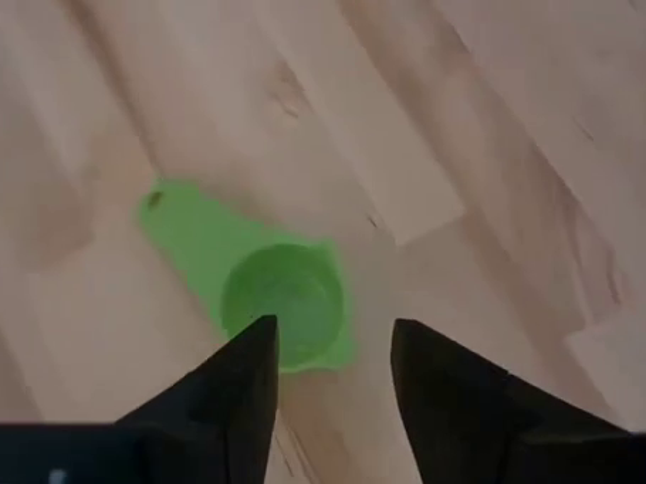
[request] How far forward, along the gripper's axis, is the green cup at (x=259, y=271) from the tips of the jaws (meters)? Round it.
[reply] About 0.11 meters
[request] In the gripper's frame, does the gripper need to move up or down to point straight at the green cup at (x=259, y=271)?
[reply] Down
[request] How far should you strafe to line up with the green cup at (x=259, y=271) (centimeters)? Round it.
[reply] Left: 3 centimeters
